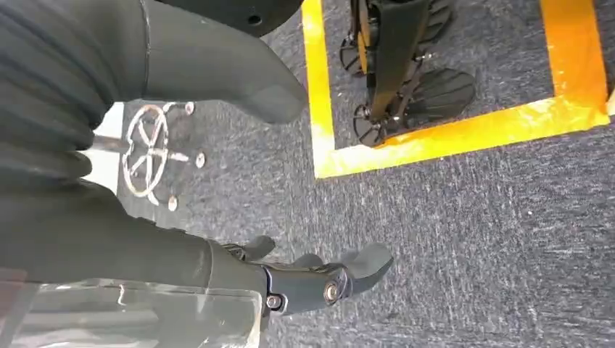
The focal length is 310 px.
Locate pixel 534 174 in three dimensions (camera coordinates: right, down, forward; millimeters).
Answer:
(336, -3, 461)

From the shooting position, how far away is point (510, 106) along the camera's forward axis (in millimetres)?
485

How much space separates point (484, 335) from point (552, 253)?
0.159 m

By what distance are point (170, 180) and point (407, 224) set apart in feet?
2.435

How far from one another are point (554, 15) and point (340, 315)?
0.615 metres

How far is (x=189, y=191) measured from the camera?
0.925 meters

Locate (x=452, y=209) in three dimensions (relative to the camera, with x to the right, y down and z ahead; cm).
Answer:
(24.0, 5.6, 52.0)

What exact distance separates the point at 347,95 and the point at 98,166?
1059 millimetres

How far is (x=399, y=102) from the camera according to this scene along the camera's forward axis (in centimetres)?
48.5

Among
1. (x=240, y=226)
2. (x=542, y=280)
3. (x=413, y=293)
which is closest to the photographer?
(x=542, y=280)

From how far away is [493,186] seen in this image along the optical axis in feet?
1.603

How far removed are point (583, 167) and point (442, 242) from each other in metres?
0.221

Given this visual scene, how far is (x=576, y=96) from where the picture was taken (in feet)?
1.452

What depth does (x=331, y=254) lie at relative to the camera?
64.1cm

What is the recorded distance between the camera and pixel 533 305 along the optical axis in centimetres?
44.7

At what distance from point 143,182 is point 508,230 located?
1.034m

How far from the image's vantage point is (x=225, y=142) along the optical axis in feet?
2.810

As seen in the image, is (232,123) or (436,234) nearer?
(436,234)

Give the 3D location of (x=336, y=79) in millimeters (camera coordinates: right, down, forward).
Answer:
(61, -208, 670)

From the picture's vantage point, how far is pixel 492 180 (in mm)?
490

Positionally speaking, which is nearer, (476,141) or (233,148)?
(476,141)

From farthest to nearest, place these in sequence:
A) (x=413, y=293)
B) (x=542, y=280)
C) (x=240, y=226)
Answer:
(x=240, y=226), (x=413, y=293), (x=542, y=280)
